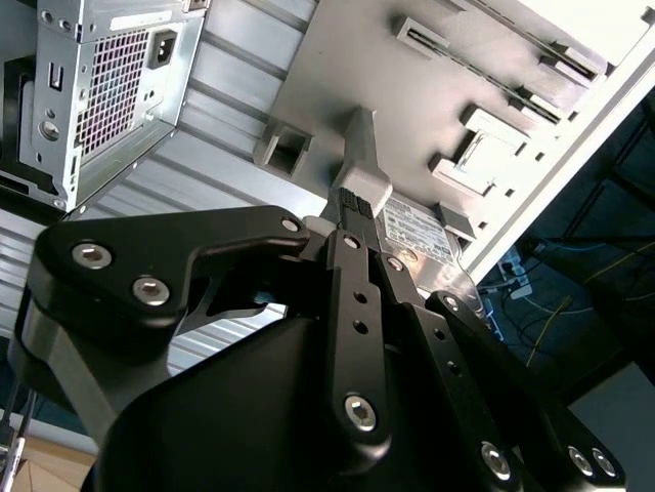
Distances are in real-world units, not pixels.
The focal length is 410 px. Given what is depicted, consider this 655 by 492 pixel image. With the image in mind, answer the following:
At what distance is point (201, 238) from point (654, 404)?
194.4 cm

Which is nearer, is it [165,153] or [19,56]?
[19,56]

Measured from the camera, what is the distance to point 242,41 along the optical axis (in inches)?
12.49

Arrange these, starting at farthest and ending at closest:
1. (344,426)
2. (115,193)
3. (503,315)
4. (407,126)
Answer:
(503,315) → (115,193) → (407,126) → (344,426)

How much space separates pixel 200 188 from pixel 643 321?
176.2cm

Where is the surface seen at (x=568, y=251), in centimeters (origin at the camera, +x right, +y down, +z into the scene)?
(80.6, 2.6, 133.6)

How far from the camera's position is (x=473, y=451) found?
0.066 m

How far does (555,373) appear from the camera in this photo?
66.27 inches

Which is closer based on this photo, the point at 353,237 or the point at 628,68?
the point at 353,237

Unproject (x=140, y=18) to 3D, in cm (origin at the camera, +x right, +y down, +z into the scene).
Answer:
(-9.5, -11.5, 20.5)

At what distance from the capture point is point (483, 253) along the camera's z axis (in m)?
0.414

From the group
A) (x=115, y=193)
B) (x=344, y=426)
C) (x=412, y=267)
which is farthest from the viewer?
(x=115, y=193)

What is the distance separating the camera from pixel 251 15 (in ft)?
1.008

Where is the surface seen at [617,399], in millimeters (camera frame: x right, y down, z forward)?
(1168, 622, 1604)

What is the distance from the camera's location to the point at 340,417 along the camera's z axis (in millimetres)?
61

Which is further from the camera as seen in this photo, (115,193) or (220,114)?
(115,193)

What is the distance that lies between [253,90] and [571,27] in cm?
24.9

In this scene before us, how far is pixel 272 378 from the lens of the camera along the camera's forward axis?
71 millimetres

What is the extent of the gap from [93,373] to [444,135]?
13.06 inches

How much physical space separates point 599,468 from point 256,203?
1.145 ft

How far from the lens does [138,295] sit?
69mm

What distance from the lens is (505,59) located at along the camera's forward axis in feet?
1.016

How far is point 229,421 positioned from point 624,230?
1549 millimetres
